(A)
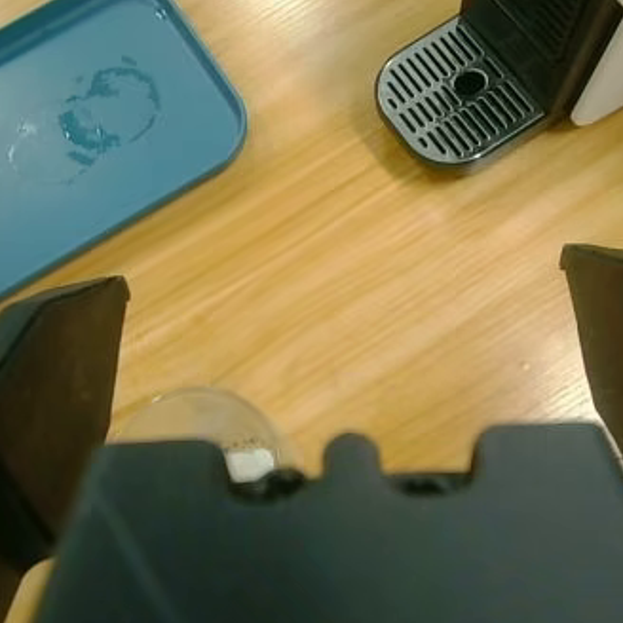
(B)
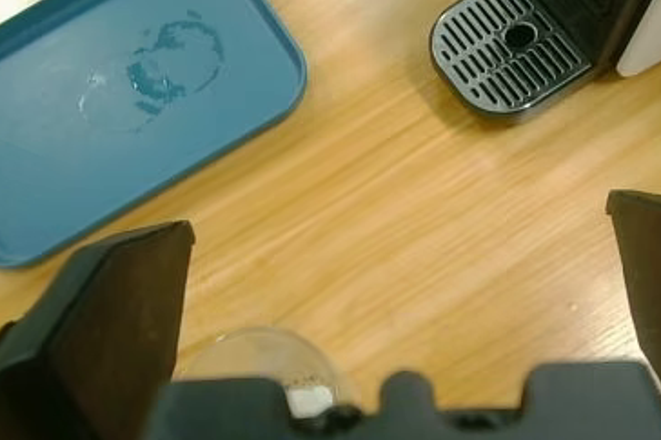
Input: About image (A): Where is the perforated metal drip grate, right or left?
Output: right
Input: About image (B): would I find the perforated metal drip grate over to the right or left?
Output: right
